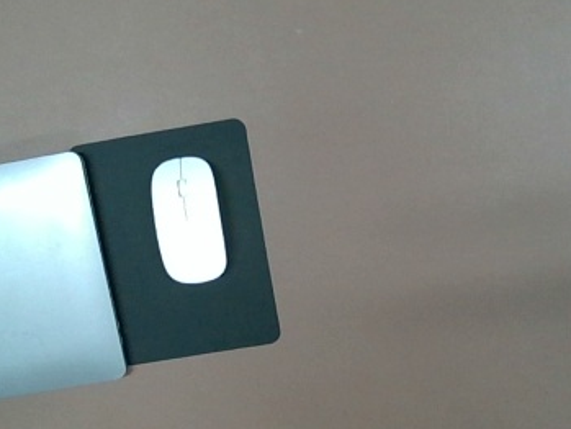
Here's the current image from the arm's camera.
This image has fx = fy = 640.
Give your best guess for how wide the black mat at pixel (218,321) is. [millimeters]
149
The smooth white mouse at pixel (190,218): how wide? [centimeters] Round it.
6
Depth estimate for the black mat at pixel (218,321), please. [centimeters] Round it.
59
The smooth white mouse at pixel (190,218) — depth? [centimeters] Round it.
57
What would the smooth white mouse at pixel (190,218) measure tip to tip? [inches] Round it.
4
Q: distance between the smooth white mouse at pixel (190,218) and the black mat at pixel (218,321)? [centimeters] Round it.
10
